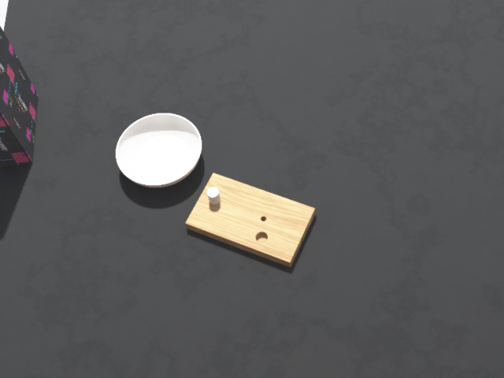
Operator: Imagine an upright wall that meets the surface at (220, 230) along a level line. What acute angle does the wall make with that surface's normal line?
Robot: 0 degrees
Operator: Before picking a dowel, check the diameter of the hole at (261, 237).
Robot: 17 mm
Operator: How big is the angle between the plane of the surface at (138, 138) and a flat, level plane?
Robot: 46 degrees
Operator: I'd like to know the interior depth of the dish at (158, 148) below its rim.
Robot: 29 mm
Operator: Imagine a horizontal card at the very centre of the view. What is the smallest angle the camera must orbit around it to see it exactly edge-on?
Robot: 59 degrees
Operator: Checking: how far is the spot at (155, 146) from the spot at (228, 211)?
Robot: 170 mm
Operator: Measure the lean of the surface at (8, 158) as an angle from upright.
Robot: 0 degrees
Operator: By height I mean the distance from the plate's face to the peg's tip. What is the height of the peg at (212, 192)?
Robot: 20 mm
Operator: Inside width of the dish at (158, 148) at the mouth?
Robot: 123 mm
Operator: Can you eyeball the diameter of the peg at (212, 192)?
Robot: 16 mm
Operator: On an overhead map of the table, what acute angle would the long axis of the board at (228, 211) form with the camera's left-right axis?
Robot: 25 degrees
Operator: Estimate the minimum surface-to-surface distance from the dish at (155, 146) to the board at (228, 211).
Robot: 27 mm
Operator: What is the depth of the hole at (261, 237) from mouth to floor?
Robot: 9 mm
